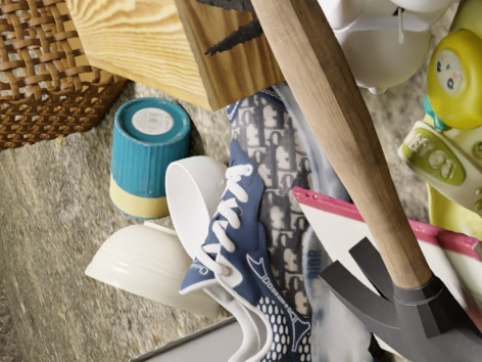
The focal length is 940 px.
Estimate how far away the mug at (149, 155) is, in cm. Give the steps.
Endpoints: (154, 97), (146, 219)
Real span ≈ 13.1 cm
Apparent span = √((154 - 146)² + (219 - 97)²) = 122 px
Distance = focal length × real span / apparent span = 940 × 13.1 / 122 = 100.9 cm
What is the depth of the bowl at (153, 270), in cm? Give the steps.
Endpoints: (88, 264), (221, 310)
Real span ≈ 15.0 cm
Apparent span = √((221 - 88)² + (310 - 264)²) = 141 px
Distance = focal length × real span / apparent span = 940 × 15.0 / 141 = 100.0 cm
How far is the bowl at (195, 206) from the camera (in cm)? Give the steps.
Endpoints: (200, 155), (191, 257)
Real span ≈ 10.0 cm
Apparent span = √((200 - 191)² + (257 - 155)²) = 102 px
Distance = focal length × real span / apparent span = 940 × 10.0 / 102 = 92.2 cm
